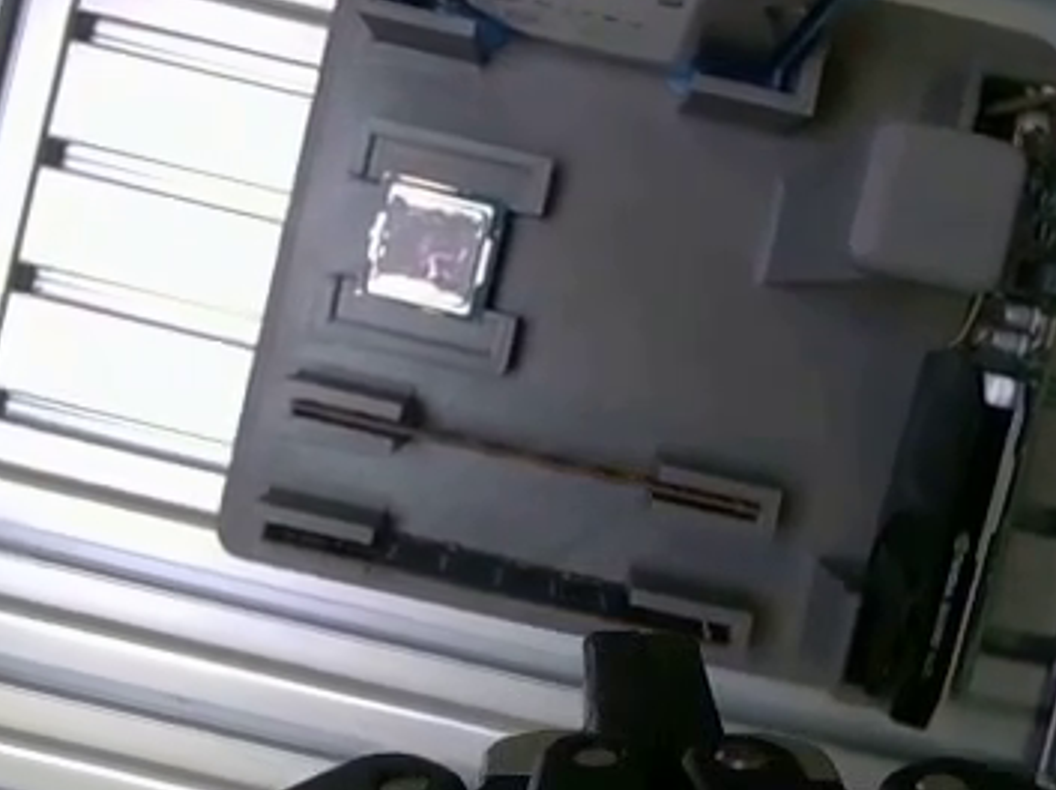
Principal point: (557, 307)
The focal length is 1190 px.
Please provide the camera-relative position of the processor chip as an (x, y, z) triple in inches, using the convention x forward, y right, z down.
(13.4, -1.4, -0.8)
